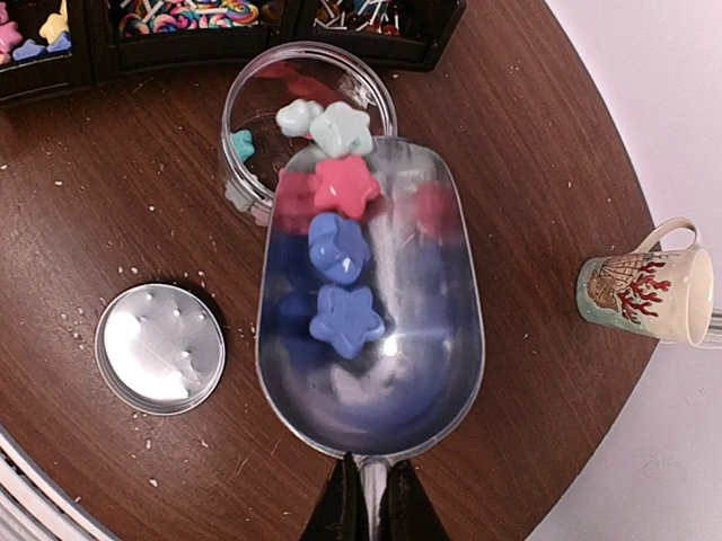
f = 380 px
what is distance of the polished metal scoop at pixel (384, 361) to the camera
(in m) It's roughly 0.101 metres from the lens.
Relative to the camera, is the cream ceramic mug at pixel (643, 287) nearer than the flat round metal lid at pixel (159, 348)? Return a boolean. false
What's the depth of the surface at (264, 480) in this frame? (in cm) Roughly 25.1 centimetres from the viewpoint.
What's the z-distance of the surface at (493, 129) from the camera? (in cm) Looks like 32.9 centimetres.
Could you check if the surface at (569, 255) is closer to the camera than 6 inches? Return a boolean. false
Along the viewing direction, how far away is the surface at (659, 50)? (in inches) The camera is 12.3 inches from the surface at (659, 50).
